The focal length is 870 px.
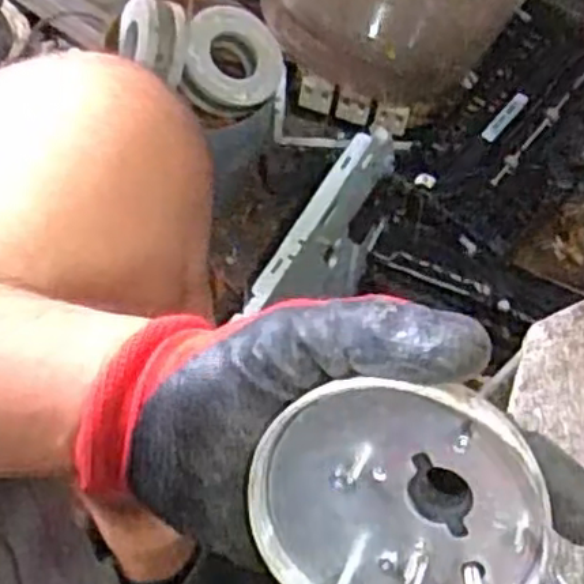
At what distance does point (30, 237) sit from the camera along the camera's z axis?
14.71 inches

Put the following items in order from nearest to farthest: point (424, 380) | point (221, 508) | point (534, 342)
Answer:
point (424, 380), point (221, 508), point (534, 342)

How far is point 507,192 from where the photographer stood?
33.58 inches

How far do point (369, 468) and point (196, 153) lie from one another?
218 millimetres

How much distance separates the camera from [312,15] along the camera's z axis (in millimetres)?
834

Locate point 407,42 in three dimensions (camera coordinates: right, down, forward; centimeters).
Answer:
(10.9, -23.4, 80.3)

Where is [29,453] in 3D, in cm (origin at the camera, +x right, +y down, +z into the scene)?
(-8.8, 5.5, 30.9)

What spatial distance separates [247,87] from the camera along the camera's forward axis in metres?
0.793

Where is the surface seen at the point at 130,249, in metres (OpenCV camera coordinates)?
(-0.070, -0.019, 0.393)

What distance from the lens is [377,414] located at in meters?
0.261

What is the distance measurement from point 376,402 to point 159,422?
0.242 feet

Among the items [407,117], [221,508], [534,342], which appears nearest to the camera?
[221,508]

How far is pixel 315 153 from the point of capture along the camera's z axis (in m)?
0.909

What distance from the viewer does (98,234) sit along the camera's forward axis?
0.381 m

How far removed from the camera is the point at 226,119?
2.673ft

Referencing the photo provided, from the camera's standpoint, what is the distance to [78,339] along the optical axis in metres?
0.304

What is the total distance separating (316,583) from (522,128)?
2.197 ft

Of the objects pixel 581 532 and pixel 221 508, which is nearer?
pixel 581 532

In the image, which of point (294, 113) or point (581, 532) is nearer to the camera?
point (581, 532)

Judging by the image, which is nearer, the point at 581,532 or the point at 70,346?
the point at 581,532

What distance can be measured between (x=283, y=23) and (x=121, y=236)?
54.4 centimetres

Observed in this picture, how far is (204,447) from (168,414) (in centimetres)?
1.6

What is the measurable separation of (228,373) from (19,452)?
0.085m
